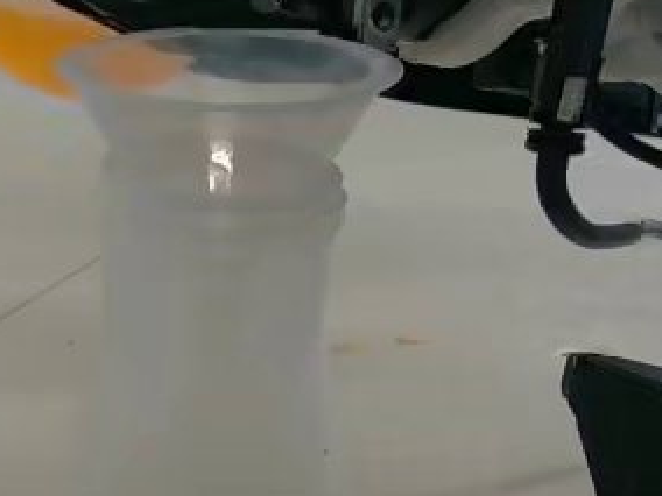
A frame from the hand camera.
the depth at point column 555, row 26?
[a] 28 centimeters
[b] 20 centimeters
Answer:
[b] 20 centimeters
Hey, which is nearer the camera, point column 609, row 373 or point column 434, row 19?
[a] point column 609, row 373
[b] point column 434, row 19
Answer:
[a] point column 609, row 373
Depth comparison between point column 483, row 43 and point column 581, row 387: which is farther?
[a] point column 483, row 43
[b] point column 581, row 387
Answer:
[a] point column 483, row 43
